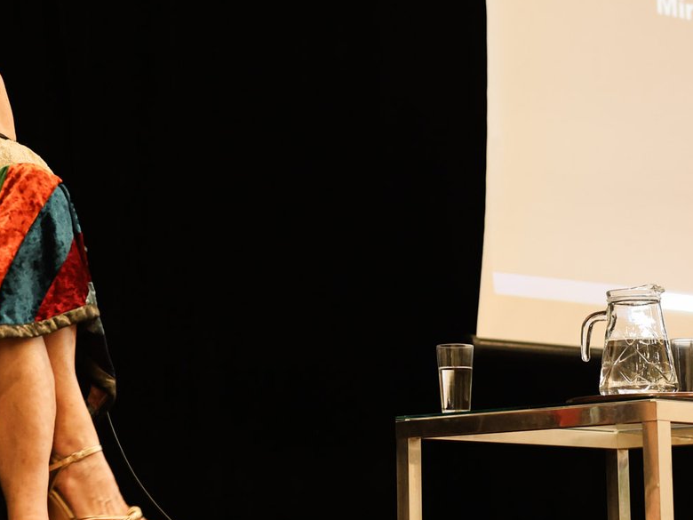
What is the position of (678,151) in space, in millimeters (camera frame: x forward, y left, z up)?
(3389, -782, 258)

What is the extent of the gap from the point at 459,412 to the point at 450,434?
0.04m

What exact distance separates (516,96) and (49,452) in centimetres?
178

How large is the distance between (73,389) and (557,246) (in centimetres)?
167

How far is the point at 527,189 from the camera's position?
323 centimetres

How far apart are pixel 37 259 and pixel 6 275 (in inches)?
2.1

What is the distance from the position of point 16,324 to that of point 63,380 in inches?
4.6

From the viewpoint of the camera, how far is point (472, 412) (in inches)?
82.6

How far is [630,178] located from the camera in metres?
3.33

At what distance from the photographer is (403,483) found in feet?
7.20

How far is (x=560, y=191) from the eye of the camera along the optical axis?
3261mm

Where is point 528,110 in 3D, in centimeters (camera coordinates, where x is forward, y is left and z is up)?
(325, -41, 34)

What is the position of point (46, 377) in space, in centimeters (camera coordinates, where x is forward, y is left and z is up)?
(175, 38, -15)

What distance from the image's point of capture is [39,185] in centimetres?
180

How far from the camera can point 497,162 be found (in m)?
3.18

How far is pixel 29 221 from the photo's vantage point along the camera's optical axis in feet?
5.82

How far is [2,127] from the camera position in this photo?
230cm
